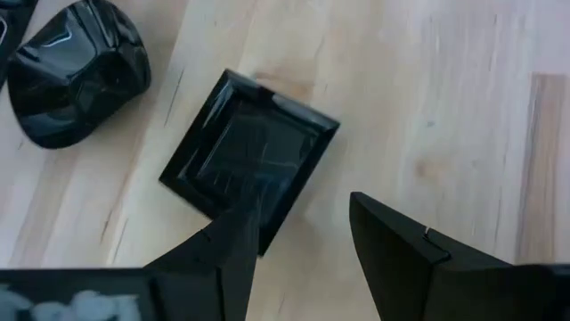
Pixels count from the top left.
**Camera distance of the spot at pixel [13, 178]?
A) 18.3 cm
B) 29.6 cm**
A

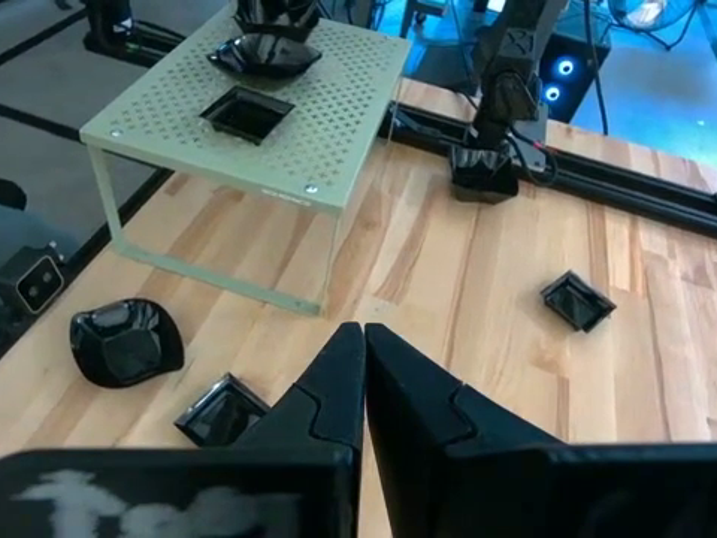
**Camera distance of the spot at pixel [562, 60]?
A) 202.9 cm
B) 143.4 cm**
A

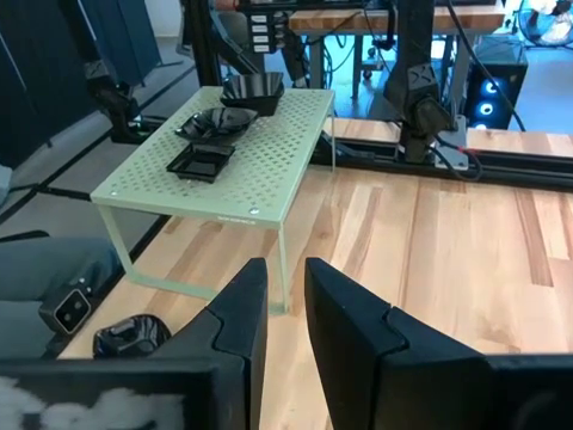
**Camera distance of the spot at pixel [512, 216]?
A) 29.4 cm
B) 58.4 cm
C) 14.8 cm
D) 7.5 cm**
B

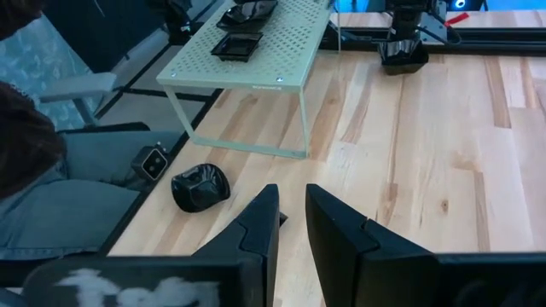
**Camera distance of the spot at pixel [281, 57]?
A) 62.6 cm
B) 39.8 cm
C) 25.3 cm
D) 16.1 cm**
B

